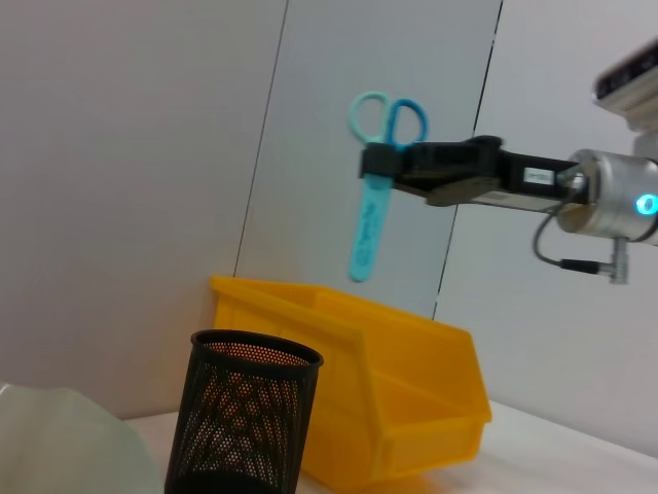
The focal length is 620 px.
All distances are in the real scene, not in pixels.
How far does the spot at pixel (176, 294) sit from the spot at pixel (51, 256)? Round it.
5 inches
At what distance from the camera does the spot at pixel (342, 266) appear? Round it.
28 inches
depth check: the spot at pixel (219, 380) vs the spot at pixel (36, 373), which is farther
The spot at pixel (36, 373)
